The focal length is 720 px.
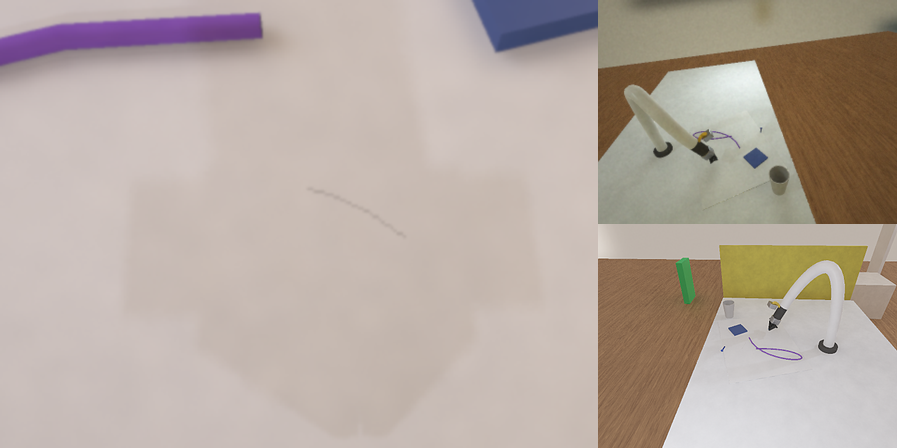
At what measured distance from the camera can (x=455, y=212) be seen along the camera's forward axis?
6.60 inches

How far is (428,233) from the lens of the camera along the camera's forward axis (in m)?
0.166

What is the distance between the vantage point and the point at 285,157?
0.579ft

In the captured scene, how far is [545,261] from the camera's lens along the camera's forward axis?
16.1 cm

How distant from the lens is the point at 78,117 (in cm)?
18.5

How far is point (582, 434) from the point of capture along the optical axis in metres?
0.145

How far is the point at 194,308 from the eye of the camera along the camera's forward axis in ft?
0.534
